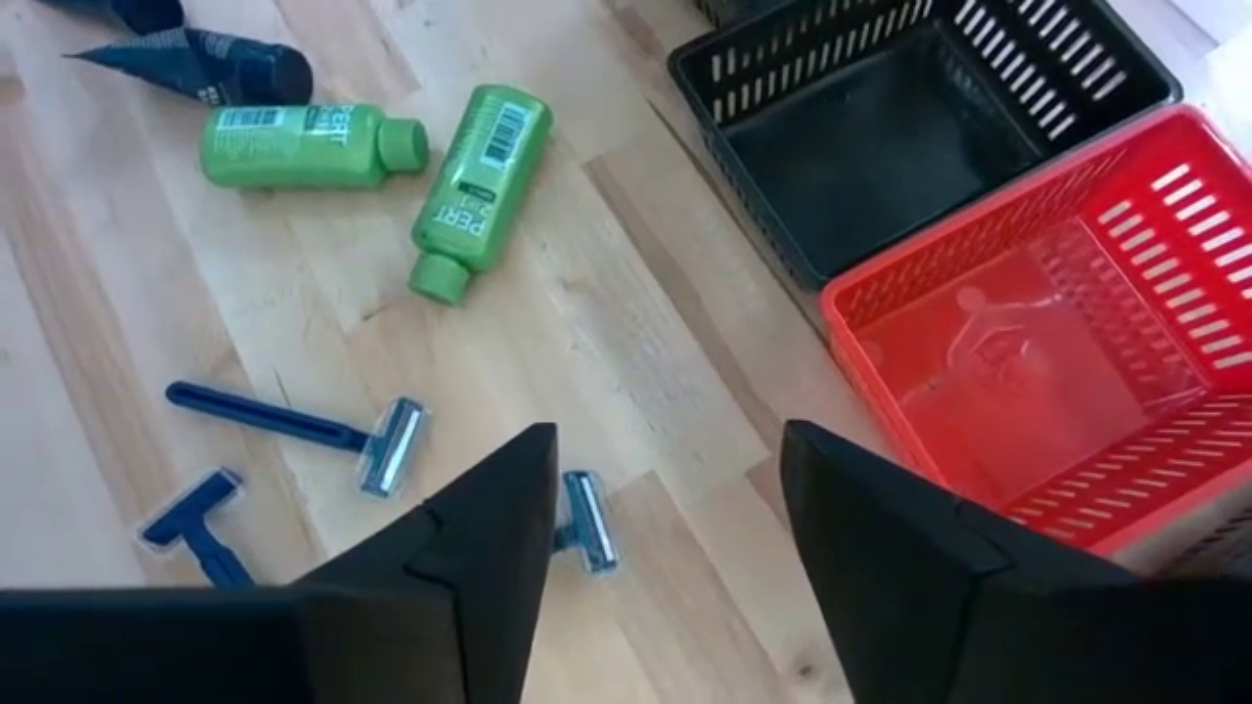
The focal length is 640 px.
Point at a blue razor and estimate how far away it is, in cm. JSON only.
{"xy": [583, 534], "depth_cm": 24.5}
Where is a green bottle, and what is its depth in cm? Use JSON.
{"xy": [472, 206], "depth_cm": 26.6}
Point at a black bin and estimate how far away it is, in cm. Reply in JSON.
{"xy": [881, 106], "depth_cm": 29.0}
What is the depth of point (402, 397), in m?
0.263
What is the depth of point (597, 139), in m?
0.299
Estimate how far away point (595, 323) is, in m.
0.278
